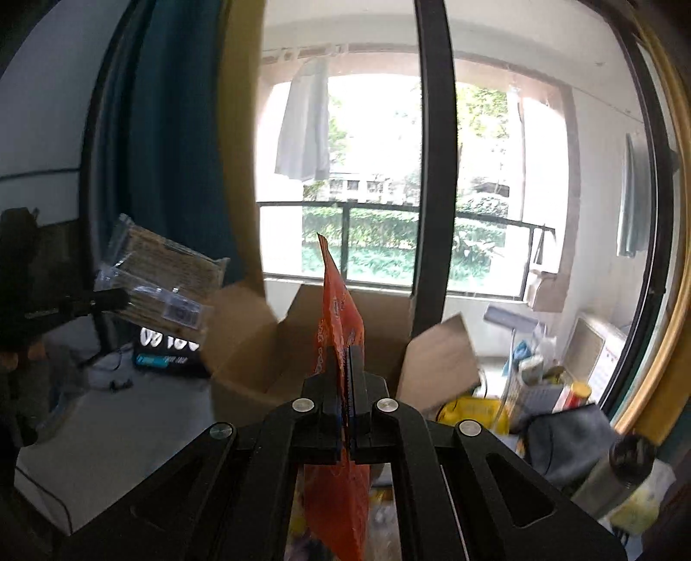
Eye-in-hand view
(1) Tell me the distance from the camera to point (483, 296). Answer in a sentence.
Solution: I'd say 6 ft.
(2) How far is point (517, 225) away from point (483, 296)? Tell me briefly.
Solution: Roughly 2 ft in a straight line.
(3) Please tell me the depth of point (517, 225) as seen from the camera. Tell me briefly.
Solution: Estimated at 6 ft.
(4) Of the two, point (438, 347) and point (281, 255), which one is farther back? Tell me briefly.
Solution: Looks like point (281, 255).
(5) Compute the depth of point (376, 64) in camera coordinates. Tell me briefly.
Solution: 4 ft.
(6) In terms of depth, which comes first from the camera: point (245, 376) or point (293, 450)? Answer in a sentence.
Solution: Pretty sure it's point (293, 450).
